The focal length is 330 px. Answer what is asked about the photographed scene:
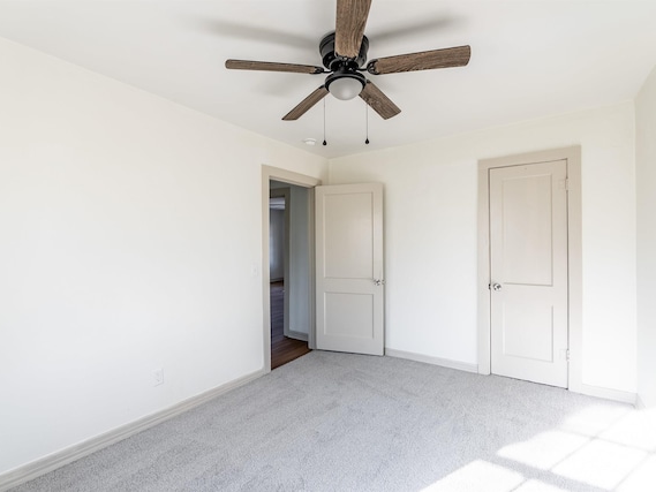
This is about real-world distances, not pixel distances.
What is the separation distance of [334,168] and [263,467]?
3.32 m

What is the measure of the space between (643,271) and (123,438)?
3.86 m

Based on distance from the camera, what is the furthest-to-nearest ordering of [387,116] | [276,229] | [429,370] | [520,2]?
[276,229] → [429,370] → [387,116] → [520,2]

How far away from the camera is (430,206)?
12.0 feet

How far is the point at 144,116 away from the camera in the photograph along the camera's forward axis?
8.00 feet

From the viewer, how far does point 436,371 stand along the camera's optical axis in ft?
11.3

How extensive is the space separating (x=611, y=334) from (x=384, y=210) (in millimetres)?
2348

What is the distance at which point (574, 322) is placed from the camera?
2912 millimetres

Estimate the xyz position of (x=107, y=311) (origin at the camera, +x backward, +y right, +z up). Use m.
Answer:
(-2.22, -1.48, -0.44)

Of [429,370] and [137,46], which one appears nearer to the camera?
[137,46]

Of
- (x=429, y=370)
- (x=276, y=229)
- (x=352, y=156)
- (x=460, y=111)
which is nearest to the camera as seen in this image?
(x=460, y=111)

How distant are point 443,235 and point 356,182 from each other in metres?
1.23

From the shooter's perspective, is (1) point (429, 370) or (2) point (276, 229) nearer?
(1) point (429, 370)

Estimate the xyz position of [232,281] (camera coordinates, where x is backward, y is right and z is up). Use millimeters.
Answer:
(-3083, -889, -332)

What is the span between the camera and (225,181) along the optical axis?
3.03 meters

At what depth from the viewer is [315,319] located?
4194mm

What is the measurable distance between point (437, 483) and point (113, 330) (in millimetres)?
2221

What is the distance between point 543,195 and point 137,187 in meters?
3.40

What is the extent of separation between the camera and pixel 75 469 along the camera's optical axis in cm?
196

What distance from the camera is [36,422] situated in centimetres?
191

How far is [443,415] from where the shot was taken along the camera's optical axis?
8.39ft

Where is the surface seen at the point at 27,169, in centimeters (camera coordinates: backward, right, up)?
(-188, -171, 43)

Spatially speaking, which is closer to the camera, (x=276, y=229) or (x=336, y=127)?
(x=336, y=127)
